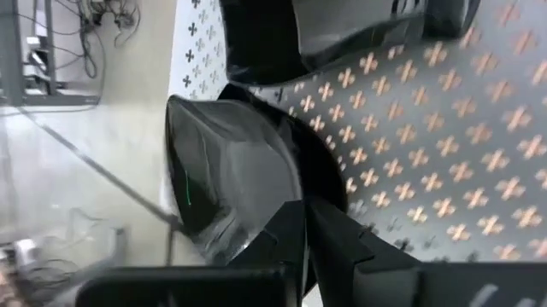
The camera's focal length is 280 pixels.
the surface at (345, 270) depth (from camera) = 0.2 ft
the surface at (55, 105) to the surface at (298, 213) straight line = 8.4 ft
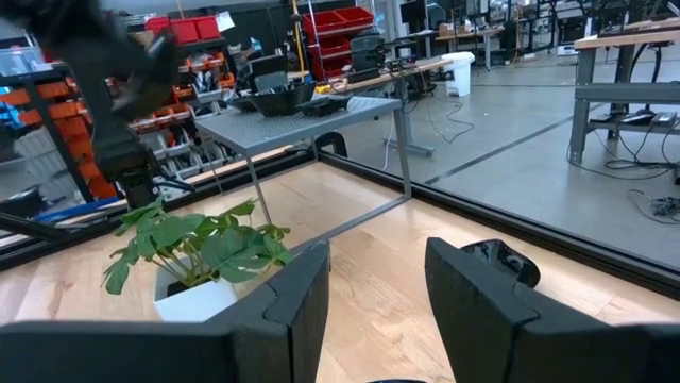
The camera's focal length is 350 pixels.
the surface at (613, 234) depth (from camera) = 5.5 ft
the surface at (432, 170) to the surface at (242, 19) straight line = 8.6 ft
